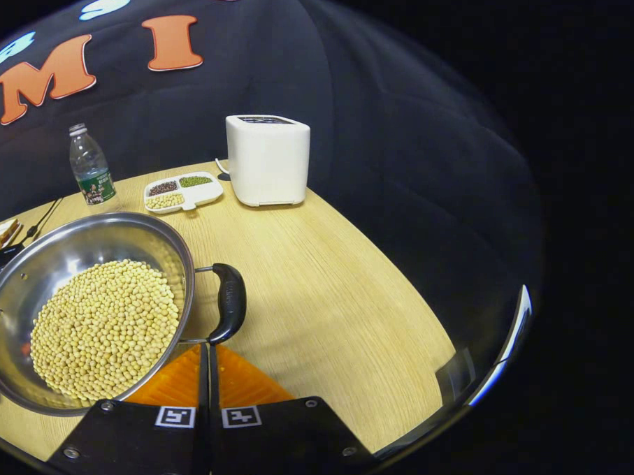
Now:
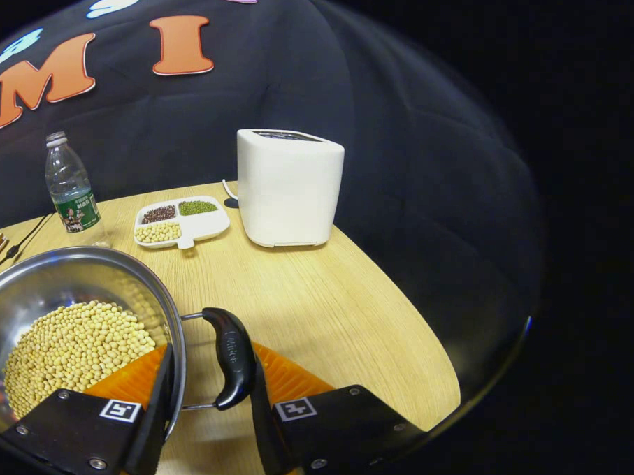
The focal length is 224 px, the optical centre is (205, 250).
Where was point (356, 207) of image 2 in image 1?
[338, 177]
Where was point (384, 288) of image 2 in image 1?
[354, 236]
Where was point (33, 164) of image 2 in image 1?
[40, 156]
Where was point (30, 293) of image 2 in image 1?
[70, 252]
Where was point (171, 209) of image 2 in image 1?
[173, 183]
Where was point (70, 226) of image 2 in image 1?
[93, 199]
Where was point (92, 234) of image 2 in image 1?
[110, 206]
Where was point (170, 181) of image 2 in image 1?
[170, 163]
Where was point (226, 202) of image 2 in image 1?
[219, 176]
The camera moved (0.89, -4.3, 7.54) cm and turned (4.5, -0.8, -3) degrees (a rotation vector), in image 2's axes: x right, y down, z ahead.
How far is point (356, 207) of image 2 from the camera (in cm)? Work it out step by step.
In image 1: (338, 177)
Lens distortion: too large to triangulate
Depth by eye ~ 58.8 cm
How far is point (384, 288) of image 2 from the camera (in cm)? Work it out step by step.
In image 1: (354, 236)
Lens distortion: too large to triangulate
Depth by eye ~ 20.5 cm
